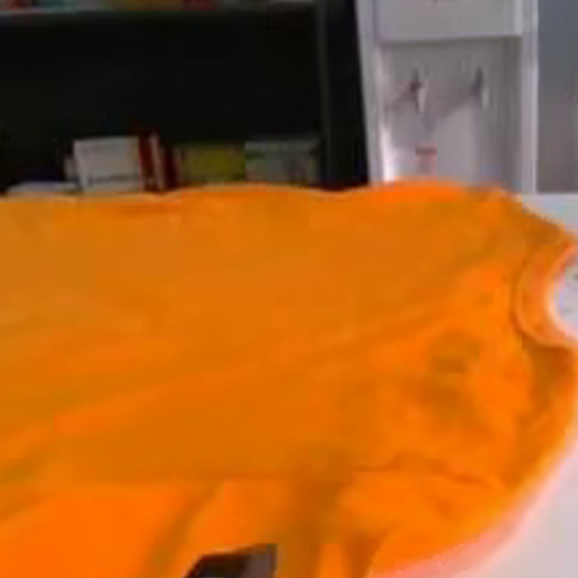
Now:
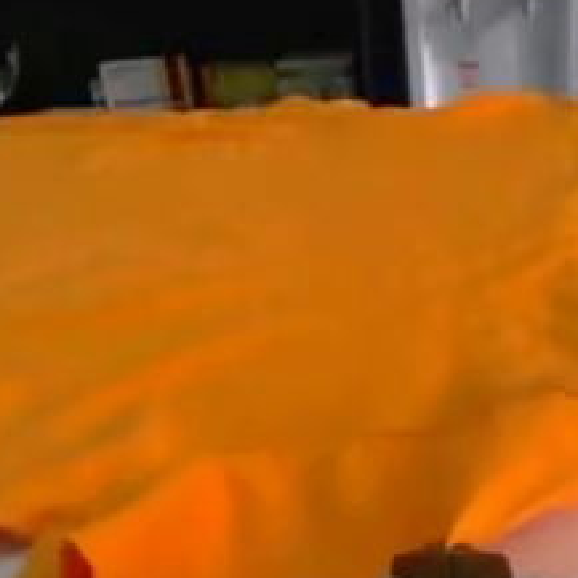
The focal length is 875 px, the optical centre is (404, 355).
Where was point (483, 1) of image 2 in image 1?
[439, 92]
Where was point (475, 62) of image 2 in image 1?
[432, 148]
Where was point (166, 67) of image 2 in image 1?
[138, 147]
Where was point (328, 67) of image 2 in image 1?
[295, 150]
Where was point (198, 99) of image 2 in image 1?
[169, 177]
